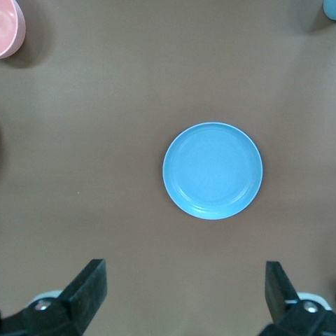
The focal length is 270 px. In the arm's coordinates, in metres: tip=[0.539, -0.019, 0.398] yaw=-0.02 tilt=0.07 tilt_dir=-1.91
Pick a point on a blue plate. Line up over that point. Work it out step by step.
Blue plate: pixel (211, 170)
Where the gripper would land: (203, 162)
Offset right in the image ≈ 0.016 m
Offset up in the image ≈ -0.017 m
Image right, in the arm's axes = (cos(yaw), sin(yaw)) = (cos(-0.02), sin(-0.02)) = (1.000, -0.020)
Image up, in the arm's axes = (-sin(yaw), cos(yaw)) = (0.020, 1.000)
Move = offset right × image right + offset up × image up = 0.016 × (1.000, -0.020) + (-0.017) × (0.020, 1.000) = (0.016, -0.017) m
Goal = tip + move = (0.539, -0.019) + (0.016, -0.017) = (0.555, -0.036) m
Distance to move = √(0.016² + (-0.017)²) = 0.023 m
Lined up to begin with (within 0.02 m)? 0.023 ≥ 0.02, so no
